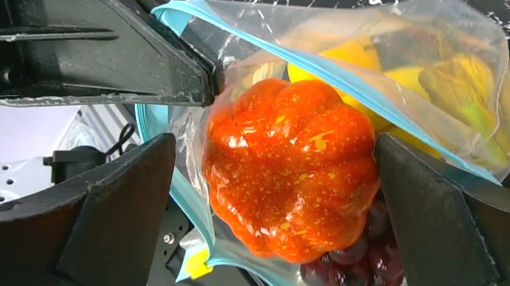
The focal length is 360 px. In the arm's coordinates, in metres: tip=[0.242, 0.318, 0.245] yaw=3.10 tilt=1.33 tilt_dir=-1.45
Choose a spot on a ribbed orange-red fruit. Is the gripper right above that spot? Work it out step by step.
Ribbed orange-red fruit: pixel (289, 165)
Where the gripper would land: (274, 142)
Offset right in the picture ≈ 0.016 m
Offset up in the picture ≈ -0.014 m
Picture right, in the arm's axes = (cos(yaw), sin(yaw)) = (cos(3.10), sin(3.10)) = (-0.999, 0.042)
Picture up, in the arm's axes = (-sin(yaw), cos(yaw)) = (-0.042, -0.999)
Move = offset right · picture right + offset up · picture up = 0.016 · (-0.999, 0.042) + (-0.014) · (-0.042, -0.999) = (-0.015, 0.015) m
New position = tip + move = (0.242, 0.318) + (-0.015, 0.015) = (0.227, 0.333) m
Distance to move = √((-0.015)² + 0.015²) = 0.021 m
Lined up (within 0.02 m)? 0.021 ≥ 0.02, so no
